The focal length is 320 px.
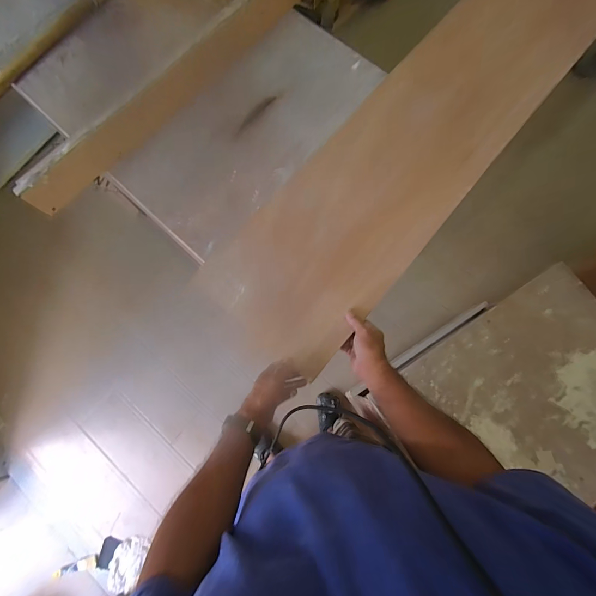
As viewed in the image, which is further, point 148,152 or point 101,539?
point 101,539

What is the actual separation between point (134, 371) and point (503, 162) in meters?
2.063

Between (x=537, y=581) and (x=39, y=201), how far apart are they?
0.863m

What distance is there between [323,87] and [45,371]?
149.8 cm

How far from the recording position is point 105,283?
1.476 m

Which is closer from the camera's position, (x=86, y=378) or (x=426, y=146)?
(x=426, y=146)

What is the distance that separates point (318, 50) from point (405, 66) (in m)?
0.202

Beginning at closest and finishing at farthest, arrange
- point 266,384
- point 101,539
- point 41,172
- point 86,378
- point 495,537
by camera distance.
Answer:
1. point 495,537
2. point 266,384
3. point 41,172
4. point 101,539
5. point 86,378

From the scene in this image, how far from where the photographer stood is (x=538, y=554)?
0.190 m

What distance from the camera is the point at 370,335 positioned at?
1.807ft

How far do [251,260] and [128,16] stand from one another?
2.410ft

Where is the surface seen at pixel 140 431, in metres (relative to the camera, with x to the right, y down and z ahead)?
(-0.623, 0.526, 1.277)

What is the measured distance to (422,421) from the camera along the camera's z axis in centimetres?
43.9

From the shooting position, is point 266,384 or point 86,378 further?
point 86,378

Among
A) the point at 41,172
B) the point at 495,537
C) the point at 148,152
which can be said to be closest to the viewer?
the point at 495,537

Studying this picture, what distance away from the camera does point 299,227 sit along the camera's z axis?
0.645 m

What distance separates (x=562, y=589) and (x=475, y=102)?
2.626ft

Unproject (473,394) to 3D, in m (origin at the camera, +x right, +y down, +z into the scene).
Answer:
(0.406, 0.224, 0.748)

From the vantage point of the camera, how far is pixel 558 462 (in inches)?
28.09

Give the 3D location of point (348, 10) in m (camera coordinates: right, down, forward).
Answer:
(0.265, -1.511, 1.696)

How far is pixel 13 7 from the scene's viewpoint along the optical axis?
33.51 inches

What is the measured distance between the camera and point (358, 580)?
0.206 meters

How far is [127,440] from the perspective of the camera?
126.1 cm
